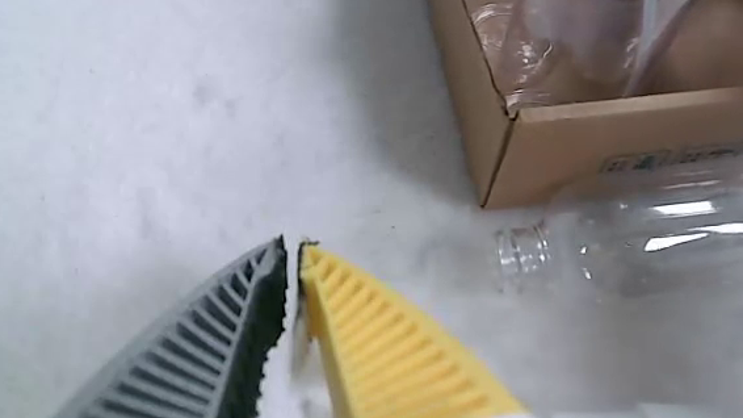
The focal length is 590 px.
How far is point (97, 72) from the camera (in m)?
0.244
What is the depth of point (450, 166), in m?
0.205
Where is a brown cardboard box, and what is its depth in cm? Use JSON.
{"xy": [525, 155], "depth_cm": 16.4}
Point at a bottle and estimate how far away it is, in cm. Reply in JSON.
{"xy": [657, 233], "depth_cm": 18.4}
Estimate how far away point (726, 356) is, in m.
0.166
